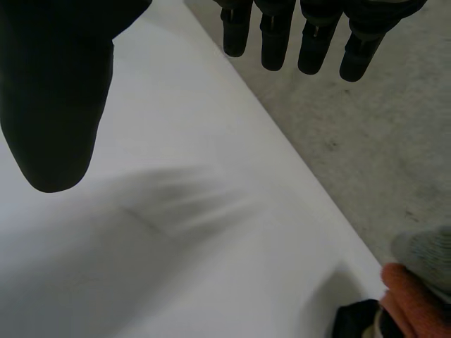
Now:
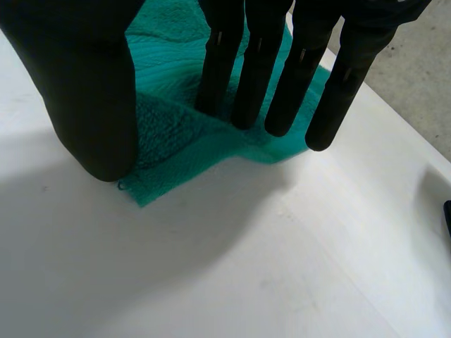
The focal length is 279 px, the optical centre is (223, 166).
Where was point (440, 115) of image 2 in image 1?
[368, 211]
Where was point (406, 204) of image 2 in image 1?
[292, 312]
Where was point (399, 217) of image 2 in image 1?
[275, 328]
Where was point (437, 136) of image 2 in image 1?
[364, 229]
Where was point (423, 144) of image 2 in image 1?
[349, 237]
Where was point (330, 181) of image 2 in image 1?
[207, 290]
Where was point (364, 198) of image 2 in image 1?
[242, 308]
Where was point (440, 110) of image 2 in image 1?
[368, 207]
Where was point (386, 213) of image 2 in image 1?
[262, 323]
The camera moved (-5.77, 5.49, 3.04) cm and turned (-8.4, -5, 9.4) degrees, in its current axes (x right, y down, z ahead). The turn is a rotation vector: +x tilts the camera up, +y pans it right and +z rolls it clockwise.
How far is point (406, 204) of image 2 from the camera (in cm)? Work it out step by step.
Same point in image 1: (292, 312)
Lens distortion: small
Corrected for the turn = (292, 312) rotated by (8.4, 5, -9.4) degrees = (333, 252)
Shift in x = 333 − 406 = -73 px
Pixels from centre = 333 − 223 = 110 px
Depth = (focal length × move right − pixels from centre × move ahead) ÷ shift = (279 × (-5.77) − 110 × 3.04) ÷ (-73) = (-1609.83 − 334.4) ÷ (-73) = -1944.23 ÷ (-73) = 26.6 cm
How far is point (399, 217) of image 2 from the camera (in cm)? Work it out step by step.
Same point in image 1: (275, 328)
Lens distortion: small
Corrected for the turn = (275, 328) rotated by (8.4, 5, -9.4) degrees = (318, 269)
Shift in x = 318 − 399 = -81 px
Pixels from centre = 318 − 223 = 95 px
Depth = (focal length × move right − pixels from centre × move ahead) ÷ shift = (279 × (-5.77) − 95 × 3.04) ÷ (-81) = (-1609.83 − 288.8) ÷ (-81) = -1898.63 ÷ (-81) = 23.4 cm
